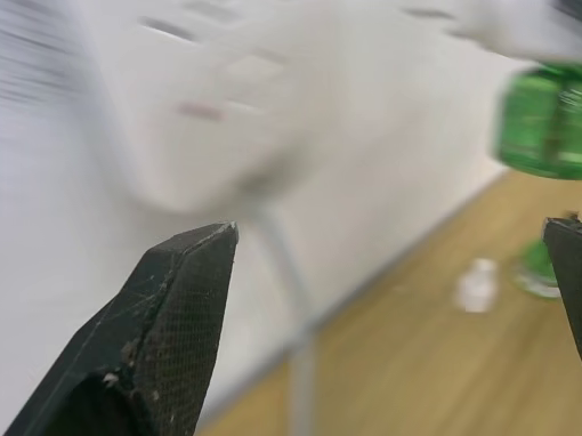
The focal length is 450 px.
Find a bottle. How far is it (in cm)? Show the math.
Pixel: (563, 107)
Opposite edges: (555, 177), (570, 64)
Size in pixels = sqrt((570 - 555)^2 + (177 - 64)^2) = 114 px
Actual size: about 3.9 cm
Distance = focal length * actual size / size in pixels = 450 * 3.9 / 114 = 15.4 cm
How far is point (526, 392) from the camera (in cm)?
27.5
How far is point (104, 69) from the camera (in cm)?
10.8
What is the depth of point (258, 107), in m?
0.16
